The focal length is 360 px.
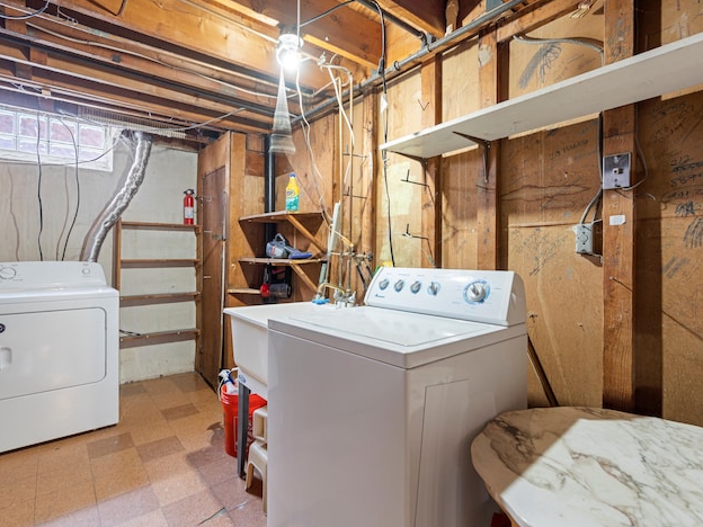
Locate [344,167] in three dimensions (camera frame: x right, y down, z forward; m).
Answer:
(-0.05, -0.62, 2.32)

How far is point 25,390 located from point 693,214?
11.0 feet

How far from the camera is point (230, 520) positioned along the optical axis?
162cm

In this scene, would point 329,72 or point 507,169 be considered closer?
point 507,169

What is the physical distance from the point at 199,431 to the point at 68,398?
0.86m

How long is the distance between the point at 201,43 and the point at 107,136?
1.80m

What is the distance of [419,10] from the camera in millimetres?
1559

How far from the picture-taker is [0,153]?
8.71 ft

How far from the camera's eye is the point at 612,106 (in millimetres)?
1180

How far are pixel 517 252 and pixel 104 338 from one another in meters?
2.63

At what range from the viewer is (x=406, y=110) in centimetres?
193

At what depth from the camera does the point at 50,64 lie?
204 centimetres

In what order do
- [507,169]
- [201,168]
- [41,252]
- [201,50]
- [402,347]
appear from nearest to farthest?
[402,347] < [507,169] < [201,50] < [41,252] < [201,168]

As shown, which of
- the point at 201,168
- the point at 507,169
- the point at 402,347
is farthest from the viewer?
the point at 201,168

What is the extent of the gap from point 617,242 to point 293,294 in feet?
6.96

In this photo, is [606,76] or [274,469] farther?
[274,469]

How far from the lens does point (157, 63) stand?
2099 millimetres

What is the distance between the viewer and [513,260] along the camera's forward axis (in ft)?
4.92

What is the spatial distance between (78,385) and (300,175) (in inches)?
82.5

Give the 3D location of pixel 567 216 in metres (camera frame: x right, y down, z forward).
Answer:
(0.80, -0.17, 1.33)

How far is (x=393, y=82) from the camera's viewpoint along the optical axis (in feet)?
6.54

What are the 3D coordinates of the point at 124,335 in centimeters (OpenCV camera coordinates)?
(-203, 64, 316)

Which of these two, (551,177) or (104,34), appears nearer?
(551,177)
